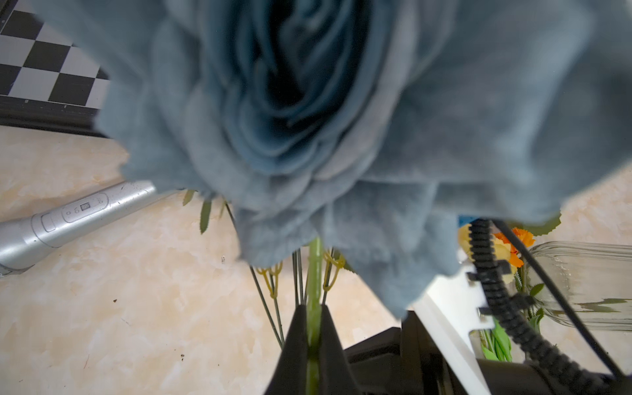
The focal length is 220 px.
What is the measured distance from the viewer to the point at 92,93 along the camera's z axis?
9.74 inches

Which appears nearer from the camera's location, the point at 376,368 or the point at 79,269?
the point at 376,368

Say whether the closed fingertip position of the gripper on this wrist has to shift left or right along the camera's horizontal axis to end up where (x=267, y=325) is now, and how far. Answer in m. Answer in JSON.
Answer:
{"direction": "left", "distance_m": 0.051}

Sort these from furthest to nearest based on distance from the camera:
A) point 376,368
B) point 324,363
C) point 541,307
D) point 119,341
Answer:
point 541,307
point 119,341
point 376,368
point 324,363

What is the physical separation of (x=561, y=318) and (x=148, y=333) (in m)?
0.493

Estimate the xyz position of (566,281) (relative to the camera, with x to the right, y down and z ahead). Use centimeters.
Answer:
(36.3, 12.0, 31.6)

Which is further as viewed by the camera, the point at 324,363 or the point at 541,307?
the point at 541,307

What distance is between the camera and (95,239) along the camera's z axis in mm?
242

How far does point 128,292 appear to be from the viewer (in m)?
0.234

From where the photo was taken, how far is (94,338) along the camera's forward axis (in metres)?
0.219

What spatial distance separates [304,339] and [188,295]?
223 mm

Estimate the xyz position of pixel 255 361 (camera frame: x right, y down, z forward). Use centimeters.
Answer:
(-6.1, 17.0, 23.7)

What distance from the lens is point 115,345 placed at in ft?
0.724

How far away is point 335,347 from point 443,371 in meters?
0.078

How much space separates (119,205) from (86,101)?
119 millimetres

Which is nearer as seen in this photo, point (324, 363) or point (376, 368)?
point (324, 363)

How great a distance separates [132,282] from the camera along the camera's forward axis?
0.237 m

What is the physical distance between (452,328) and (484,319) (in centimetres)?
2.0

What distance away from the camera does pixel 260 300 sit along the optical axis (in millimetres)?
254

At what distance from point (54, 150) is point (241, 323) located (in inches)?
11.33

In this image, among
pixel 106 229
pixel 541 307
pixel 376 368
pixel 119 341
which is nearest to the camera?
pixel 376 368

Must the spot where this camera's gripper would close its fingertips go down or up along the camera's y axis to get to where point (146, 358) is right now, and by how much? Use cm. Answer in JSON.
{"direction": "down", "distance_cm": 10.6}

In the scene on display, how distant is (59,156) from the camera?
25.8cm

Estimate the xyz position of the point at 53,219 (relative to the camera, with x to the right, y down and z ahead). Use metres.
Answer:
(-0.246, 0.024, 0.210)

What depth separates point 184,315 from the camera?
237 mm

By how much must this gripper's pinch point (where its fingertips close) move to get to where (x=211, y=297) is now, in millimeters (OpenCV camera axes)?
(-113, 59, 151)

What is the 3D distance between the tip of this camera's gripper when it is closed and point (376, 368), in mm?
53
